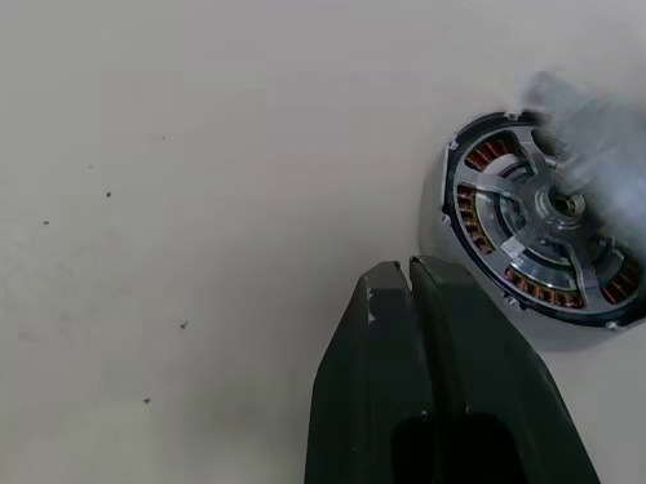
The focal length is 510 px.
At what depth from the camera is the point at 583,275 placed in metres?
0.163

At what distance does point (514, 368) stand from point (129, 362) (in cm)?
12.2

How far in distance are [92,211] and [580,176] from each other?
0.152 m

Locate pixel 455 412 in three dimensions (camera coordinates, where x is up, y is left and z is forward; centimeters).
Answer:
(-2.0, -1.6, 6.1)

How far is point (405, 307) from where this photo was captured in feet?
0.256

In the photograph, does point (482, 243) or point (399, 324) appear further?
point (482, 243)

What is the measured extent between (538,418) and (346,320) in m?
0.031

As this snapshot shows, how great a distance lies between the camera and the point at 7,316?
0.512ft

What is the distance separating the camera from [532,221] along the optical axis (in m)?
0.168

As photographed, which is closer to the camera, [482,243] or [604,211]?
[604,211]

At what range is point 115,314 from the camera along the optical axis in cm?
16.0

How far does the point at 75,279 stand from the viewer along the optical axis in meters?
0.163

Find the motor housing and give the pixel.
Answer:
[543, 229]

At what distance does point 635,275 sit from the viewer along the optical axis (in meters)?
0.162

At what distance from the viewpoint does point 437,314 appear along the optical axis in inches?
2.91

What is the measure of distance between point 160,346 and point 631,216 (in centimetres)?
13.5

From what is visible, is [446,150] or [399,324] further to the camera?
[446,150]

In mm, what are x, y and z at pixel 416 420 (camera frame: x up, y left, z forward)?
(-21, -11, 61)
